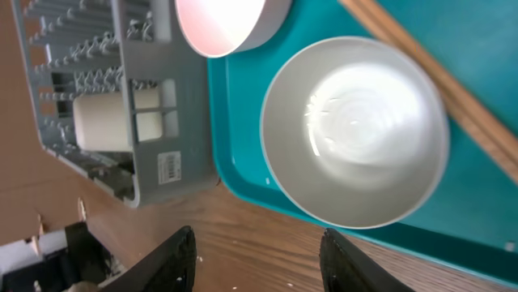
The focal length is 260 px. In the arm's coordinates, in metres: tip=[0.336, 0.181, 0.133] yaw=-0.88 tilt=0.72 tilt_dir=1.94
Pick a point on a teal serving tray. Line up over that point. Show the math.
Teal serving tray: pixel (457, 232)
Going straight down, the gripper lands at: (373, 162)
Offset right in the image ≈ 0.056 m
Offset up in the image ≈ -0.039 m
Image right, in the arm's axes = (cos(yaw), sin(yaw)) = (cos(-0.88), sin(-0.88)) = (0.637, -0.771)
Image up, in the arm's axes = (-sin(yaw), cos(yaw)) = (0.771, 0.637)
Move = offset right × image right + offset up × image up = 0.056 × (0.637, -0.771) + (-0.039) × (0.771, 0.637) = (0.006, -0.068) m
Goal = tip + move = (0.336, 0.181) + (0.006, -0.068) = (0.342, 0.113) m
Length of the move = √(0.006² + (-0.068)²) = 0.068 m
Lined up before moving (within 0.02 m)? 0.068 ≥ 0.02, so no
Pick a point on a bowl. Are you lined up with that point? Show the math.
Bowl: pixel (354, 133)
Going straight down, the gripper lands at: (373, 162)
Offset right in the image ≈ -0.016 m
Offset up in the image ≈ 0.020 m
Image right, in the arm's axes = (cos(yaw), sin(yaw)) = (cos(-0.88), sin(-0.88)) = (0.637, -0.771)
Image up, in the arm's axes = (-sin(yaw), cos(yaw)) = (0.771, 0.637)
Move = offset right × image right + offset up × image up = -0.016 × (0.637, -0.771) + 0.020 × (0.771, 0.637) = (0.005, 0.025) m
Goal = tip + move = (0.336, 0.181) + (0.005, 0.025) = (0.341, 0.206) m
Length of the move = √(0.005² + 0.025²) = 0.025 m
Lined up (within 0.02 m)? 0.025 ≥ 0.02, so no
